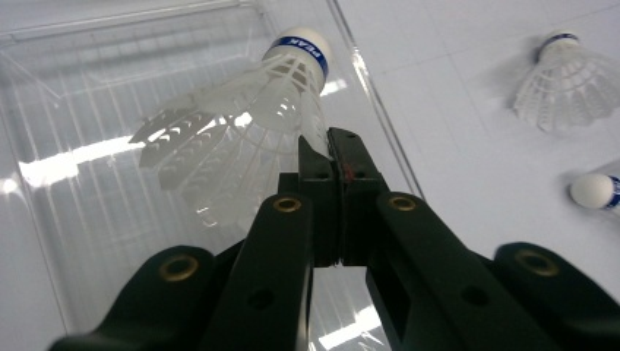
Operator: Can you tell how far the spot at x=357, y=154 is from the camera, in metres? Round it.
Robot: 0.10 m
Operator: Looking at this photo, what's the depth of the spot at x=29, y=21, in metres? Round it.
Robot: 0.17 m
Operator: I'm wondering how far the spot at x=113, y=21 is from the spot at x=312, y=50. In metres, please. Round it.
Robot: 0.14 m
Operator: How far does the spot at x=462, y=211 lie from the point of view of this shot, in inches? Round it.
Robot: 8 in
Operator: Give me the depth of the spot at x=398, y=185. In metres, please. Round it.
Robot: 0.21 m
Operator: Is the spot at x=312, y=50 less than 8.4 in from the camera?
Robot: Yep
